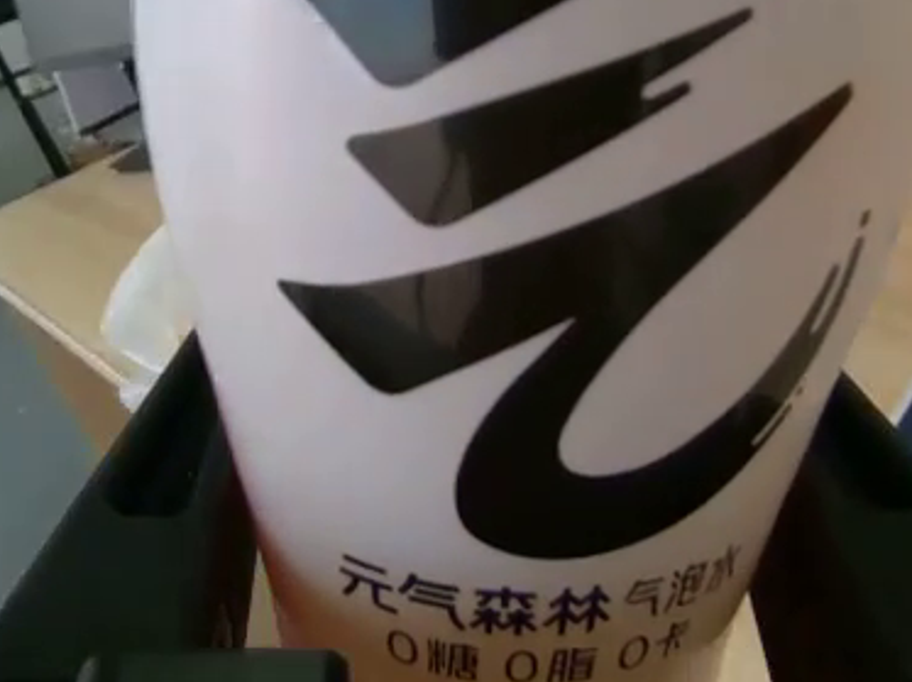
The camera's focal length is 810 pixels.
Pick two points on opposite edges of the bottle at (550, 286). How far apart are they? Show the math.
Real span ≈ 5.8 cm
Edges: (194, 286), (876, 286)
Apparent span = 876 - 194 = 682 px
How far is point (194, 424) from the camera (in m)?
0.096
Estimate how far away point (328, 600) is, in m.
0.082
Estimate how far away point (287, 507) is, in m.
0.078
